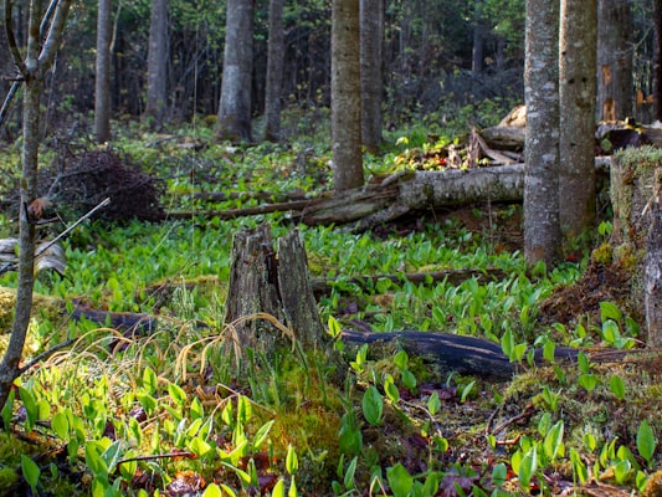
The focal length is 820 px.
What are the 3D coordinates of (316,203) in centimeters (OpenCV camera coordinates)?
(-16, -51, 906)

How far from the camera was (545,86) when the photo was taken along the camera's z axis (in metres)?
6.66

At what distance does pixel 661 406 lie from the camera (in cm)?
335

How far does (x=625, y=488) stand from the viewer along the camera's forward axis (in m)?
2.90

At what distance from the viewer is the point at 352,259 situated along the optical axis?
6.76m

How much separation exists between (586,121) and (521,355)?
394 cm

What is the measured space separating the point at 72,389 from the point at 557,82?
5121 millimetres

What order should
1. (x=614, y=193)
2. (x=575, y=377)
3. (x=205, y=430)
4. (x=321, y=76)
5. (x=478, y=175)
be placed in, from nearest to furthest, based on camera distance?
(x=205, y=430), (x=575, y=377), (x=614, y=193), (x=478, y=175), (x=321, y=76)

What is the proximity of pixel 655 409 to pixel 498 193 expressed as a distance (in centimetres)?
572

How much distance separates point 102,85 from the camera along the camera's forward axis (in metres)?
17.7

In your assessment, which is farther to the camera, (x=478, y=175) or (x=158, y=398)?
(x=478, y=175)

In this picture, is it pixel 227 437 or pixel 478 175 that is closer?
pixel 227 437

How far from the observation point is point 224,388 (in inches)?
128

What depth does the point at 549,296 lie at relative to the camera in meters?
5.07

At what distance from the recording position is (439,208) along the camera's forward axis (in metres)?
8.98

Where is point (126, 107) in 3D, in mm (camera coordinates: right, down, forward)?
(-7448, -5144, 29689)

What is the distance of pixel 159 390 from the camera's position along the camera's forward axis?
135 inches

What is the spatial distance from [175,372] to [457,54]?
32.9 m

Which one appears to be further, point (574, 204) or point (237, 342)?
point (574, 204)

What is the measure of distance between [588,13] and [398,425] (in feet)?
15.3

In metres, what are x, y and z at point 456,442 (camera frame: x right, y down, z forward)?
(0.49, 0.76, 3.24)

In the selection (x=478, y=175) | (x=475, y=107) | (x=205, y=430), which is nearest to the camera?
(x=205, y=430)

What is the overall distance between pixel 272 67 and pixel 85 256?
38.4ft
